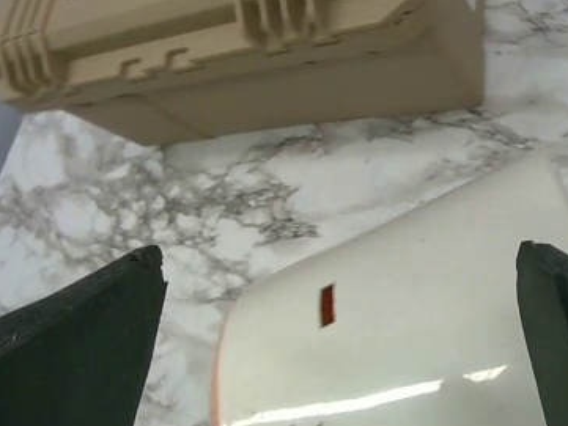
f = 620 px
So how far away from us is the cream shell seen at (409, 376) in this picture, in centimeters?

22.1 centimeters.

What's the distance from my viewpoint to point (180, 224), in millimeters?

680 millimeters.

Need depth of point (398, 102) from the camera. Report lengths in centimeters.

52.3 centimeters.

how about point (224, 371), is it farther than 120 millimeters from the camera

Yep.

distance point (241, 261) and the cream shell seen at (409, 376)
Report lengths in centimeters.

40.5 centimeters.

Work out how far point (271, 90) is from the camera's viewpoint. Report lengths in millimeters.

532 millimeters.

